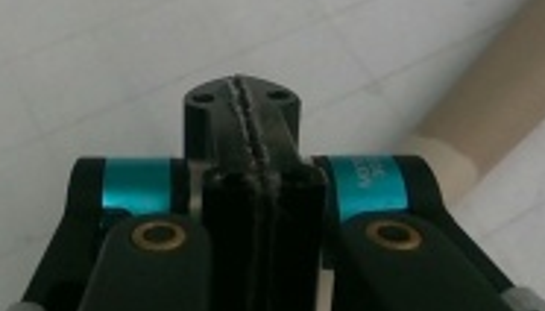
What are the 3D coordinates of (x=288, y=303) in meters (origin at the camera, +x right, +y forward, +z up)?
(0.002, 0.078, -0.017)

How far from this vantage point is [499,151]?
14.4cm

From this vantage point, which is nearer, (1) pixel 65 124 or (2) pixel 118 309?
(2) pixel 118 309

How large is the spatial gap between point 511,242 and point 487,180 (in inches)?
0.52

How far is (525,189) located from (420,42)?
0.129 ft

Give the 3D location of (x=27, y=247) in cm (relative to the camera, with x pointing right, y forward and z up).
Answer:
(-4.6, 11.5, -1.7)

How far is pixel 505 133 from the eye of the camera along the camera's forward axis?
0.473ft

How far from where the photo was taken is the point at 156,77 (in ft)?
0.44

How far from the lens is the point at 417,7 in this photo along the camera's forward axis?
0.16 metres

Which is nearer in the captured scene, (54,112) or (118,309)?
(118,309)

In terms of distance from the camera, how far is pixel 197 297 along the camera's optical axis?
56mm

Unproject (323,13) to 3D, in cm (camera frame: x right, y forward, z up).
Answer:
(1.2, 15.2, 3.4)

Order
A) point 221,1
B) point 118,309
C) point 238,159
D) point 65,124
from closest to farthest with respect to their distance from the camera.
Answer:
point 118,309 < point 238,159 < point 65,124 < point 221,1

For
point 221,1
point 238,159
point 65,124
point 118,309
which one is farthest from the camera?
point 221,1

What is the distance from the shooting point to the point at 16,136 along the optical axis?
0.12 m

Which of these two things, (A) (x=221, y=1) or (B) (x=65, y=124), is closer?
(B) (x=65, y=124)

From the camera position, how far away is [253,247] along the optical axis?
74mm

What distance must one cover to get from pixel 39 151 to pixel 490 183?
0.307 feet

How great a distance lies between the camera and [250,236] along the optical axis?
0.241 ft

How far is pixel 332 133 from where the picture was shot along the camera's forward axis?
0.14m

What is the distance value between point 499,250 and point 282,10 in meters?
0.07

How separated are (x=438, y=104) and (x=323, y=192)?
0.08 meters

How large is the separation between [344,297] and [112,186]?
29 millimetres
